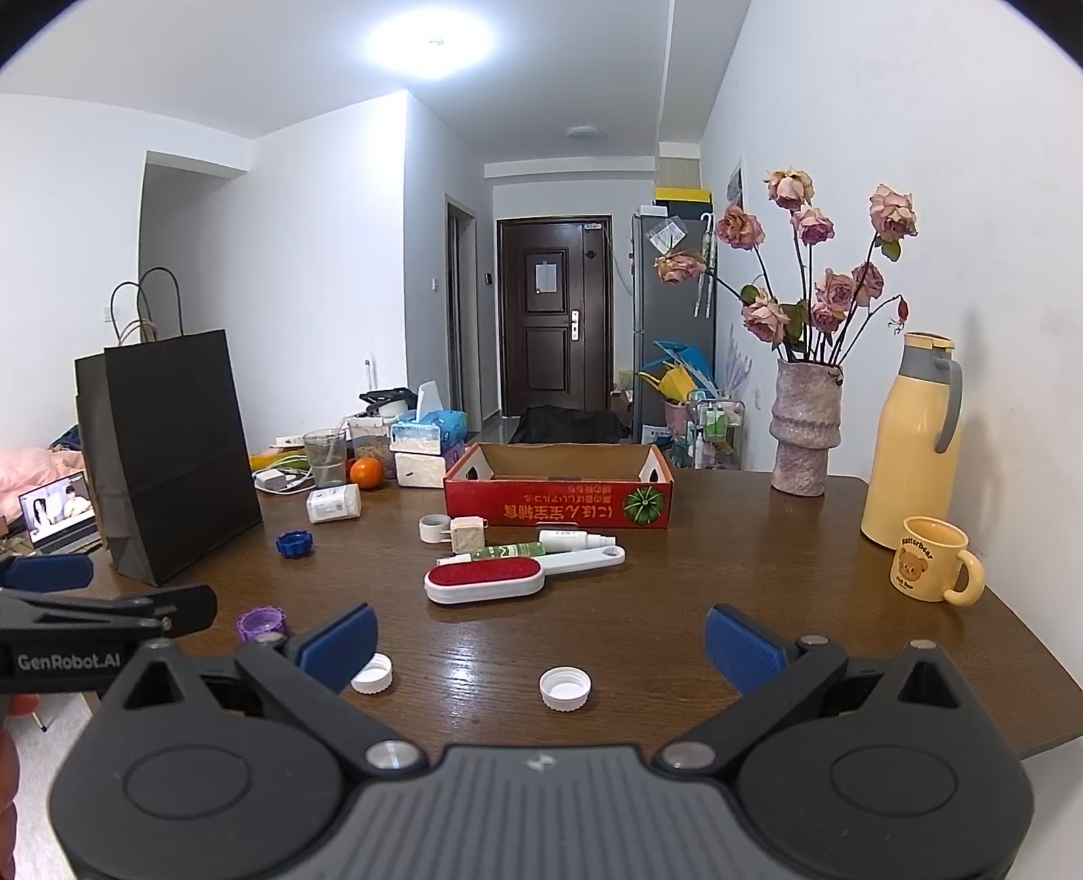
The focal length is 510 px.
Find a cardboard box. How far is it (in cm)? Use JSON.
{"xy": [584, 484], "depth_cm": 69.9}
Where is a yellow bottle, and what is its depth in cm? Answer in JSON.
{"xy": [915, 459], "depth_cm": 55.6}
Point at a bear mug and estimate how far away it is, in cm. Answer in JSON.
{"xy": [931, 554], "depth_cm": 45.6}
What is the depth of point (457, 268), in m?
4.124
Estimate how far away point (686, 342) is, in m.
3.233
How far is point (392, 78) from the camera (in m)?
2.278
